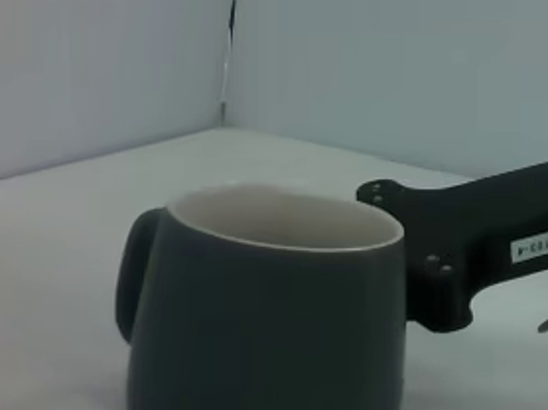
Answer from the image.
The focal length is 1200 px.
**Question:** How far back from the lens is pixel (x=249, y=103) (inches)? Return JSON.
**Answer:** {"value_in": 38.6}

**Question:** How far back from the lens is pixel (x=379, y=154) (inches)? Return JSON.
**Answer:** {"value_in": 37.0}

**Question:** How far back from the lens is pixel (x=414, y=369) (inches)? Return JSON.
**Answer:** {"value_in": 20.2}

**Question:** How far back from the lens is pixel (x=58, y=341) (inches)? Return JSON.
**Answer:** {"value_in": 19.9}

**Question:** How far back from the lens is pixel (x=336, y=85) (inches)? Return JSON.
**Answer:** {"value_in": 37.2}

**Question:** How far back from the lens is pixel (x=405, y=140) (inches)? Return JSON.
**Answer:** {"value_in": 36.6}

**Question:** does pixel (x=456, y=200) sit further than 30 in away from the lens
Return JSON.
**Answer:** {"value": false}

